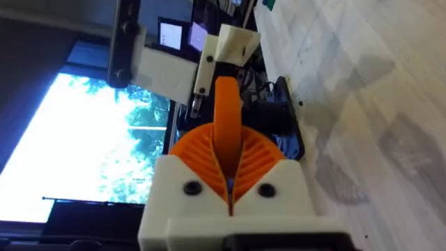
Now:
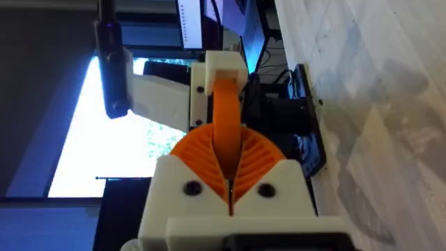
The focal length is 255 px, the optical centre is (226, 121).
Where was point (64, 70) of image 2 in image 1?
[26, 81]
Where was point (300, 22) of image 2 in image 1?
[283, 42]
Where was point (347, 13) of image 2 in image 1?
[328, 27]
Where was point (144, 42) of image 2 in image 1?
hidden
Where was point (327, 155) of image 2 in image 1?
[305, 146]
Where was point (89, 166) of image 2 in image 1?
[35, 187]
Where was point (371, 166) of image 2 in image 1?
[347, 143]
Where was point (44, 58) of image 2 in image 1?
[6, 67]
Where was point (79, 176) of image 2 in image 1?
[21, 196]
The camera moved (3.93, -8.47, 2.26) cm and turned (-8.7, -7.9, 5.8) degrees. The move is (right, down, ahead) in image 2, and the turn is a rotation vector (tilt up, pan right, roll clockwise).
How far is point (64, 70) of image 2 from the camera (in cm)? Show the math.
In image 1: (26, 81)
Lens distortion: small
With the camera's turn undone = (26, 81) rotated by (8.7, 7.9, -5.8) degrees = (68, 64)
Shift in y = 64 - 70 = -6 px, too small to triangulate
Depth ≈ 322.3 cm
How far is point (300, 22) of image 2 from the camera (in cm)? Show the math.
In image 1: (283, 42)
Lens distortion: small
With the camera's turn undone = (283, 42) rotated by (8.7, 7.9, -5.8) degrees = (315, -15)
Shift in y = -15 - 22 = -37 px
Pixels from centre = -15 - 121 = -136 px
Depth = (focal length × move down - pixels from centre × move ahead) / shift = (255 × (-8.47) - (-136) × 2.26) / (-37) = (-2159.85 - (-307.36)) / (-37) = -1852.49 / (-37) = 50.1 cm
